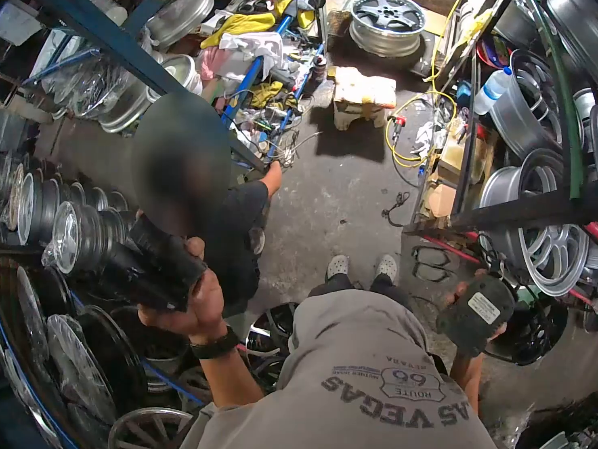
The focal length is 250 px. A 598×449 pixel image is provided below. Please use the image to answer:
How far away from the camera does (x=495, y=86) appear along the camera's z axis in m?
0.532

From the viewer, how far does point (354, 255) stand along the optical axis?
1270 mm

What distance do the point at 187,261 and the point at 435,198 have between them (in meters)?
0.925

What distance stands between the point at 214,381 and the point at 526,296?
4.118 feet

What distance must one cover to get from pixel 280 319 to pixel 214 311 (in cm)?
94.3

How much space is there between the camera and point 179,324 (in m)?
0.260

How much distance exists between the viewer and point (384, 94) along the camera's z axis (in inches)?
41.18

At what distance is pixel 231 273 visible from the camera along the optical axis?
38.03 inches

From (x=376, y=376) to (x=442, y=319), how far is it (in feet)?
0.428

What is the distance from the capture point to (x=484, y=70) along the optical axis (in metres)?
0.675

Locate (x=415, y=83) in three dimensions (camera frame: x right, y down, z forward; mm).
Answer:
(695, -860, 1201)

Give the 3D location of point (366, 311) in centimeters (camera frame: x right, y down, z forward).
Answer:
(14.4, 18.7, 49.3)

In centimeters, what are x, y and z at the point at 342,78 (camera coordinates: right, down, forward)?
(21.2, -73.4, 107.5)

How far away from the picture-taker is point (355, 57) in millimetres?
1256

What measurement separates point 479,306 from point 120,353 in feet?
3.777

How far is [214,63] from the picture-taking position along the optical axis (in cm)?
77.0

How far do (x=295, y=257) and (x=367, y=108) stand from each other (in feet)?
2.851

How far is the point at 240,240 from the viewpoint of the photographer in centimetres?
96.2
